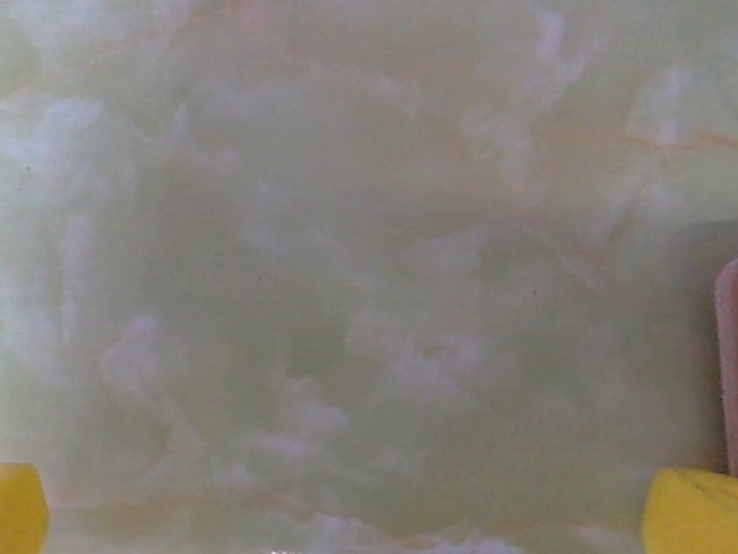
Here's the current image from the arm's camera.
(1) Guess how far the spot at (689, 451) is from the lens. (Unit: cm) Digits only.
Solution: 9.6
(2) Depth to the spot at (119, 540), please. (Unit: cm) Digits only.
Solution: 10.4
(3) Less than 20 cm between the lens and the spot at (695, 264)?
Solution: Yes
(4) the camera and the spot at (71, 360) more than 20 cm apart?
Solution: No
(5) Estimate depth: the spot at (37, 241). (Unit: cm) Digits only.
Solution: 10.1
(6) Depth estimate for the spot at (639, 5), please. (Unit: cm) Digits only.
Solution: 9.2
